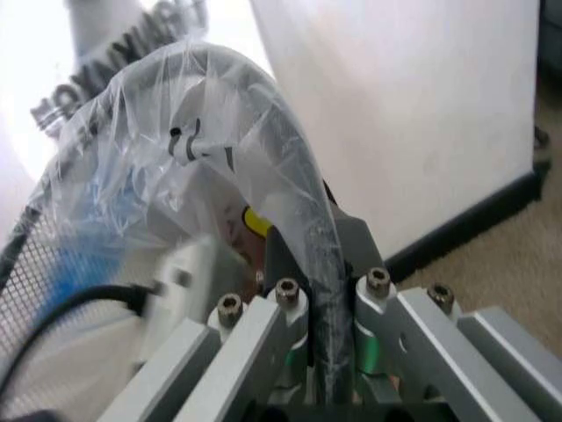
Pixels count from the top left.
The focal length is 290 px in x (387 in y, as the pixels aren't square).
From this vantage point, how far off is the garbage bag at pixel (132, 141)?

148 millimeters.

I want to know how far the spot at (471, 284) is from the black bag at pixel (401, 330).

I don't see the black bag anywhere in the frame.

